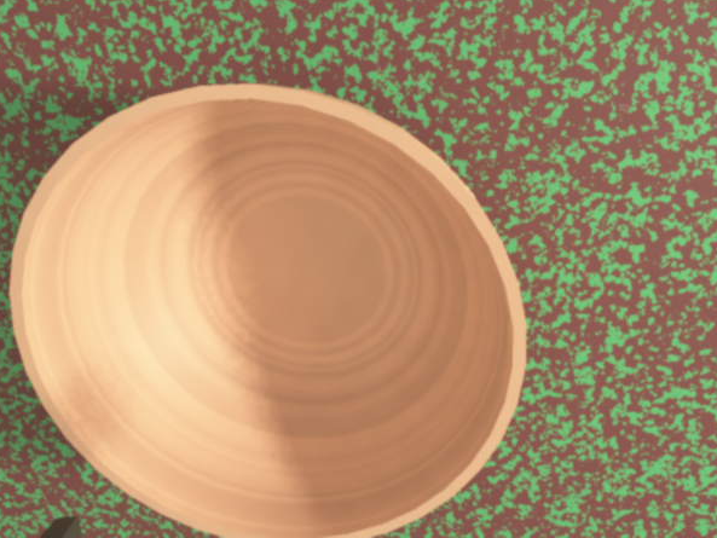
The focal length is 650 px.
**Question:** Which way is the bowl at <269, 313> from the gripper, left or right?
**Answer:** left

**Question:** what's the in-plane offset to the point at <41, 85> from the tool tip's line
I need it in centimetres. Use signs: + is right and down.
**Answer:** [-10.3, -5.2]

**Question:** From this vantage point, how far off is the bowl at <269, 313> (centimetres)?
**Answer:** 20.5

